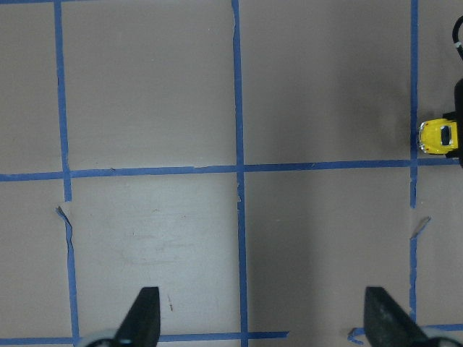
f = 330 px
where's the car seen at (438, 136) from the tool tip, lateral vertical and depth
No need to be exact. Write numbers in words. Twenty-four centimetres right / eight centimetres up / twenty-seven centimetres forward
